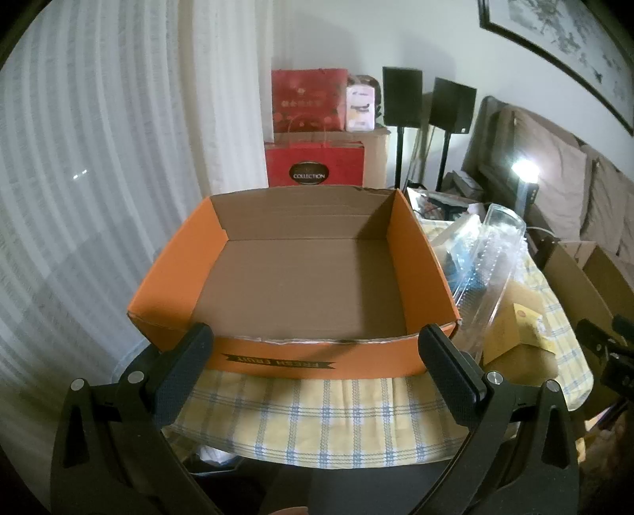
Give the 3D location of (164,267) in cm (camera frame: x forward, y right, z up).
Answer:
(24.9, -17.8, -1.4)

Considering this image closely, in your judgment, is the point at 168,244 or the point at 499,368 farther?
the point at 168,244

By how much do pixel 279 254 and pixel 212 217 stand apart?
12.5cm

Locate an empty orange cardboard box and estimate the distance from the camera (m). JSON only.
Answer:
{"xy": [301, 273], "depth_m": 0.342}

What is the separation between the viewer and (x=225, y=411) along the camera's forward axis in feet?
0.640

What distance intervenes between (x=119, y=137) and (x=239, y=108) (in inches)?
10.39

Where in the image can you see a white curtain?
(99, 159)

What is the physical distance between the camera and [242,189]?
534 millimetres

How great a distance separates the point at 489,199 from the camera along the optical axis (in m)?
0.793

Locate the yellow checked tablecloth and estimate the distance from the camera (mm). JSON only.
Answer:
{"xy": [317, 412], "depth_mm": 196}

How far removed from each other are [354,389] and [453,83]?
1036mm

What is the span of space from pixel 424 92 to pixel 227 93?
0.941m

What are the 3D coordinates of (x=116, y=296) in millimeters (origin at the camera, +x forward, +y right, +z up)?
(352, -382, -79)

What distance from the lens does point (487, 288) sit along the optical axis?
9.76 inches

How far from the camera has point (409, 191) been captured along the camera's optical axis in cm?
78.6

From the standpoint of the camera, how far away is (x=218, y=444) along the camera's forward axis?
0.168 m

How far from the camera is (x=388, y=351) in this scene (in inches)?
6.72

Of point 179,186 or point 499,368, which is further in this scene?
point 179,186

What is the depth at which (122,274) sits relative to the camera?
35.4cm

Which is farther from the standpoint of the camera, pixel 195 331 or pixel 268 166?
pixel 268 166
